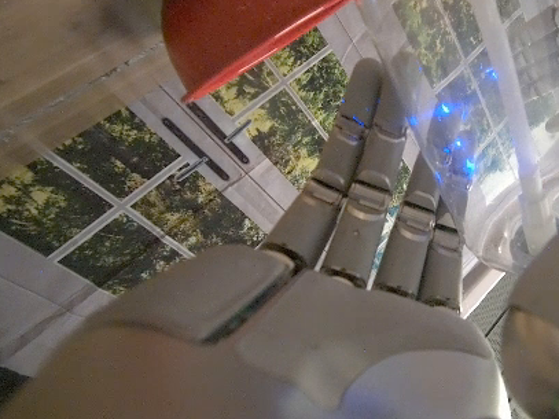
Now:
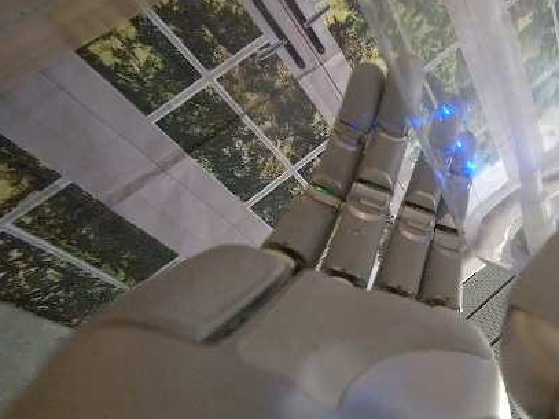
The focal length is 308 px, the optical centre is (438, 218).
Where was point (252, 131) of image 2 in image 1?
[174, 250]
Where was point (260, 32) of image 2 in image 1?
[177, 154]
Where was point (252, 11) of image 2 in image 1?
[167, 137]
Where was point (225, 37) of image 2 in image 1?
[139, 165]
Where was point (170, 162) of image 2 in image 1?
[78, 299]
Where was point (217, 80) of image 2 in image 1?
[131, 206]
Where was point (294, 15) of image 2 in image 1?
[213, 134]
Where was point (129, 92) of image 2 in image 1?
[25, 236]
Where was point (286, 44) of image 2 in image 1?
[207, 161]
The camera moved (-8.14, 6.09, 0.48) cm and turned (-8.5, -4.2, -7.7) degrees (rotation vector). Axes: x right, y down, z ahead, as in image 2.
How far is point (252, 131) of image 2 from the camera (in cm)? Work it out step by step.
Same point in image 1: (174, 250)
Lens distortion: small, but non-square pixels can throw off triangulation
Depth by eye ≈ 60.0 cm
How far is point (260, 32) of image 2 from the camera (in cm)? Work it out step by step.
Same point in image 1: (177, 154)
Lens distortion: small, but non-square pixels can throw off triangulation
Depth by eye ≈ 54.2 cm
